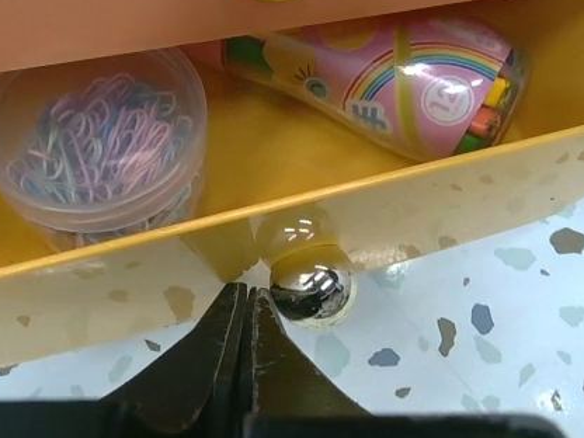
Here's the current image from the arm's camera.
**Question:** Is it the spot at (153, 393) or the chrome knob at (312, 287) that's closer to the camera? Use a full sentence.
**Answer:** In the comparison between the spot at (153, 393) and the chrome knob at (312, 287), the closer to the camera is the spot at (153, 393).

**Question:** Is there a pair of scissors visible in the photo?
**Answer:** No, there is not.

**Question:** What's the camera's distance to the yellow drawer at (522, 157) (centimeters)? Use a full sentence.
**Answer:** The yellow drawer at (522, 157) is at a depth of 12.5 cm.

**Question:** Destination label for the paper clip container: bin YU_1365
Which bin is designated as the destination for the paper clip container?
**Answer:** The designated destination is bin YU_1365.

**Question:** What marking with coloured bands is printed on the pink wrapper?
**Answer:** A rainbow.

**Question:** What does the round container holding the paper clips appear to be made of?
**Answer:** Clear plastic.

